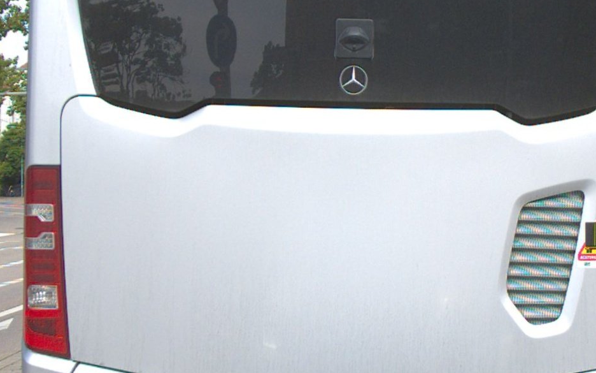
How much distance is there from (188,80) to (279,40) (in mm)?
366

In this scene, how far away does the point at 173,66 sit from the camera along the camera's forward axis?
3.88 meters

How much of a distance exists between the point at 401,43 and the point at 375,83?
0.17 m

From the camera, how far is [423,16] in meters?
3.75

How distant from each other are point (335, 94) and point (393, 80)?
222mm

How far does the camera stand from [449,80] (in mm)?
3745

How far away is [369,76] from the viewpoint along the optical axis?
3.78 metres

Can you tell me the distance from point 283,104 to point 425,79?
1.85 ft

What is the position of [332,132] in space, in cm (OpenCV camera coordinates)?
(13, -19, 374)

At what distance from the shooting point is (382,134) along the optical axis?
148 inches

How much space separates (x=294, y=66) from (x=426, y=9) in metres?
0.53

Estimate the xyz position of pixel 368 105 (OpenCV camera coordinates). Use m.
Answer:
(0.26, -0.29, 3.86)

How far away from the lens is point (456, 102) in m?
3.83

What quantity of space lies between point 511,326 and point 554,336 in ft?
0.54

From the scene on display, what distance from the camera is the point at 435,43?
3.76m

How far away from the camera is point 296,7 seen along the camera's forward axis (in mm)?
3844

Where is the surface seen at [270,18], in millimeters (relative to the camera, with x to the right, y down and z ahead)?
(-98, -586, 3812)

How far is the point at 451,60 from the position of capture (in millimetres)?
3768
